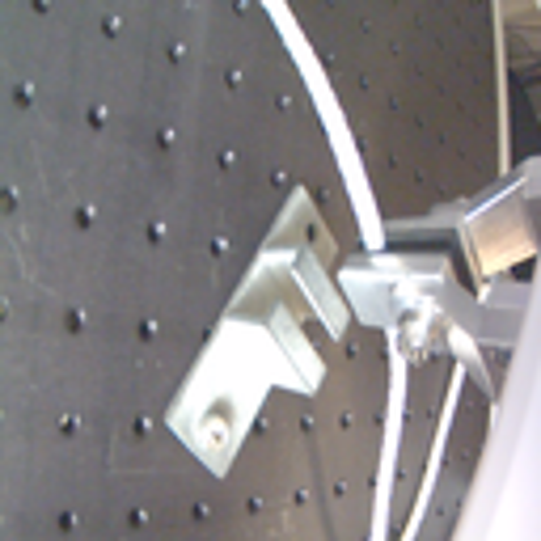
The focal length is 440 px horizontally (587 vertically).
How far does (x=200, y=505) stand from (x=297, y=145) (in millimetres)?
115

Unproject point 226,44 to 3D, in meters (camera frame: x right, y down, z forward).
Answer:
(-0.016, -0.065, 0.163)

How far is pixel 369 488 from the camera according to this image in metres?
0.210

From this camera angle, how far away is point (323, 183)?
7.54 inches

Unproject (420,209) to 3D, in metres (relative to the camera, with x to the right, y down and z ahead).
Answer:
(0.086, -0.025, 0.237)

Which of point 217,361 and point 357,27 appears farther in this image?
point 357,27

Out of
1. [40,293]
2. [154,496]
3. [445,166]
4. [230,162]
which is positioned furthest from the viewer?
[445,166]

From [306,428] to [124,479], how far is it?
3.18 inches

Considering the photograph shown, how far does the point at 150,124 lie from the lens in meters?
0.144

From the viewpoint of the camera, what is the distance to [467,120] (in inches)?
10.85

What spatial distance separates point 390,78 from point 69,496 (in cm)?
20.9

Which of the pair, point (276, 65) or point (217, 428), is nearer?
point (217, 428)

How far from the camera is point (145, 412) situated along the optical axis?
142 mm

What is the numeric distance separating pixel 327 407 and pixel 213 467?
6.0 cm

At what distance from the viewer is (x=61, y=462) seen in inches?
4.90

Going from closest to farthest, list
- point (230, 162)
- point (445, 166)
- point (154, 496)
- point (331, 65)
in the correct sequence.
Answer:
point (154, 496) < point (230, 162) < point (331, 65) < point (445, 166)

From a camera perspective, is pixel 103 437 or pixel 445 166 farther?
pixel 445 166

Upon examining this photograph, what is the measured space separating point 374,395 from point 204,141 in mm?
123

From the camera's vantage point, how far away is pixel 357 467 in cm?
20.4

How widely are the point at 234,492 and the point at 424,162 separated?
17.0 centimetres

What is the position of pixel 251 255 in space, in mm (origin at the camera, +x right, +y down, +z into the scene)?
(-6, -4, 169)

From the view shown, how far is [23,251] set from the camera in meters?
0.119

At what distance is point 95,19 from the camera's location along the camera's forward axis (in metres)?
0.132
